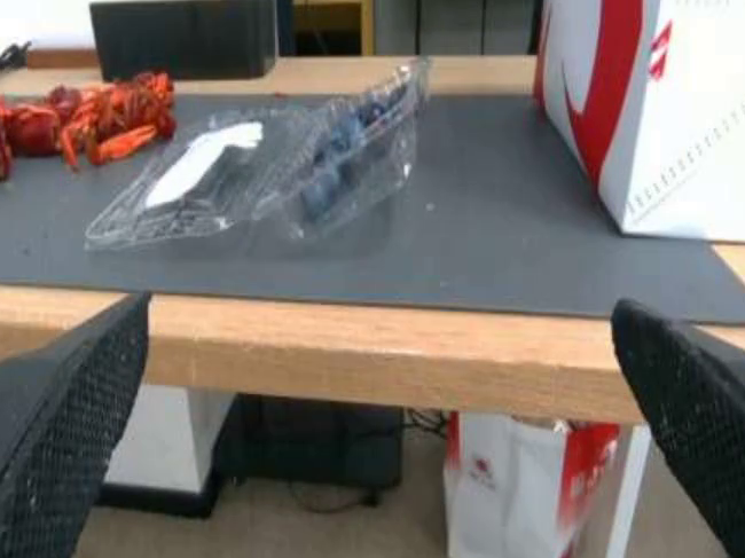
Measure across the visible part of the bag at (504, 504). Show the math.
Real size: about 25.5 cm
Endpoints: (446, 497), (586, 514)
Size in pixels = sqrt((586 - 446)^2 + (514 - 497)^2) = 141 px
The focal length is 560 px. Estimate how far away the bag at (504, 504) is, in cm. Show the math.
Distance from the camera = focal length * real size / size in pixels = 560 * 25.5 / 141 = 101.3 cm
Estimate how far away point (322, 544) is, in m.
1.190
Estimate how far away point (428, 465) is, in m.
1.336
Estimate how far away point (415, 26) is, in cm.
276.4
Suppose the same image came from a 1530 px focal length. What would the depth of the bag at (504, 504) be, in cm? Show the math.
Distance from the camera = focal length * real size / size in pixels = 1530 * 25.5 / 141 = 276.7 cm
